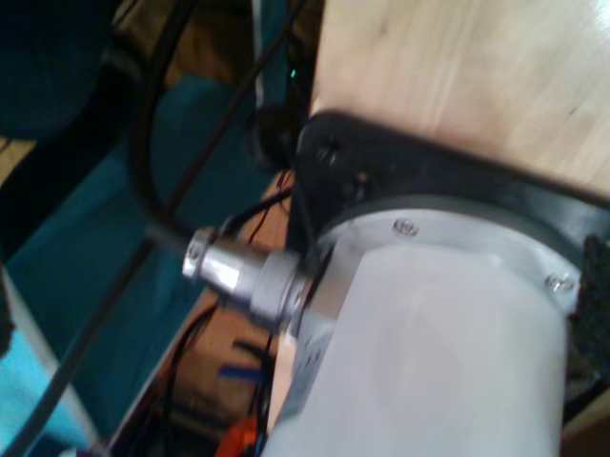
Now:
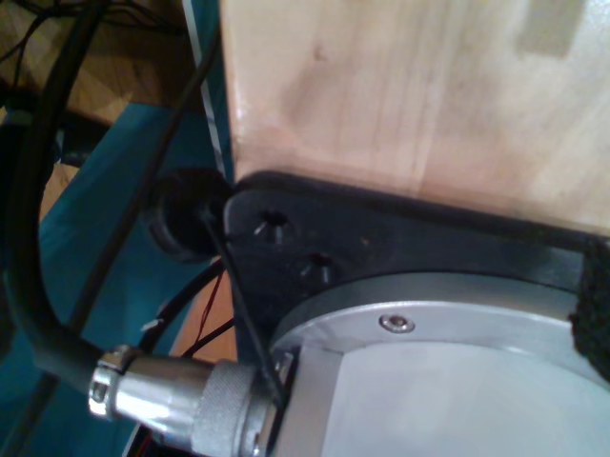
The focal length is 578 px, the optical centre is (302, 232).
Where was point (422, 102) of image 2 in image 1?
[444, 71]
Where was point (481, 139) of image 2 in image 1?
[479, 101]
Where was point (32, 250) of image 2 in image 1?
[146, 156]
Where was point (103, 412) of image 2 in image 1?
[193, 269]
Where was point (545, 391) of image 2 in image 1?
[499, 281]
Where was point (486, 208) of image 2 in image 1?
[478, 151]
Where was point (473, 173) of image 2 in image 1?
[471, 125]
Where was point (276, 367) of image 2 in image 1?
[319, 252]
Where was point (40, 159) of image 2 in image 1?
[153, 92]
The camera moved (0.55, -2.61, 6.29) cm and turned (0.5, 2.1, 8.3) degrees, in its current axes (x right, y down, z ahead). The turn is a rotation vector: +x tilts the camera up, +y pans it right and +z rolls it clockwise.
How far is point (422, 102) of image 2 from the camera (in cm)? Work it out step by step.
Match in image 1: (444, 71)
Lens distortion: small
Without the rotation = (444, 71) rotated by (-0.5, -2.1, -8.3) degrees = (397, 61)
Shift in y = 61 - 102 = -41 px
Pixels from centre = 61 - 232 = -171 px
Depth = (focal length * move down - pixels from centre * move ahead) / shift = (578 * (-2.61) - (-171) * 6.29) / (-41) = (-1508.58 - (-1075.59)) / (-41) = -432.99 / (-41) = 10.6 cm
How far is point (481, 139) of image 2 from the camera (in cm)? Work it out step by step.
Match in image 1: (479, 101)
Lens distortion: small
Without the rotation = (479, 101) rotated by (-0.5, -2.1, -8.3) degrees = (436, 85)
Shift in y = 85 - 139 = -54 px
Pixels from centre = 85 - 232 = -147 px
Depth = (focal length * move down - pixels from centre * move ahead) / shift = (578 * (-2.61) - (-147) * 6.29) / (-54) = (-1508.58 - (-924.63)) / (-54) = -583.95 / (-54) = 10.8 cm
